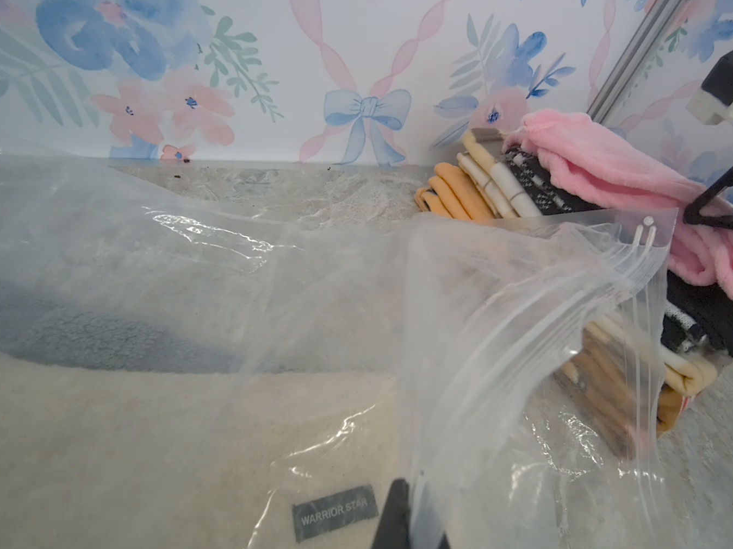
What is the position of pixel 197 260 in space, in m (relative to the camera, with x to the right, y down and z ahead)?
(-0.170, -0.012, 0.402)

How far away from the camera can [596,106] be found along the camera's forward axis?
0.722 m

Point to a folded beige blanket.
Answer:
[95,463]

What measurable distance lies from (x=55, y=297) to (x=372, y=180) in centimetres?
39.5

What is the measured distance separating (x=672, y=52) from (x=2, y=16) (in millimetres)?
924

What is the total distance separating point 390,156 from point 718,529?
2.060 feet

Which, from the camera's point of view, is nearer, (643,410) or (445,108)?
(643,410)

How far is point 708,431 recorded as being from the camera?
0.398 m

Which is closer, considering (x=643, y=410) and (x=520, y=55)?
(x=643, y=410)

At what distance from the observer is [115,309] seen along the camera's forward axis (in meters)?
0.349

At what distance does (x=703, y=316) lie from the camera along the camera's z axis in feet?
1.072

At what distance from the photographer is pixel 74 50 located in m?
0.424

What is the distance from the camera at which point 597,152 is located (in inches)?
16.41

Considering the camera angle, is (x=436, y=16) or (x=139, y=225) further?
(x=436, y=16)

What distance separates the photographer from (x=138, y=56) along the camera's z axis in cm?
44.3

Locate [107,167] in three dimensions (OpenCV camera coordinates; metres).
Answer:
(-0.293, -0.115, 0.467)

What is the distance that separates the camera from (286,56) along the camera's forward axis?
490 millimetres

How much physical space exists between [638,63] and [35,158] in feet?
3.070
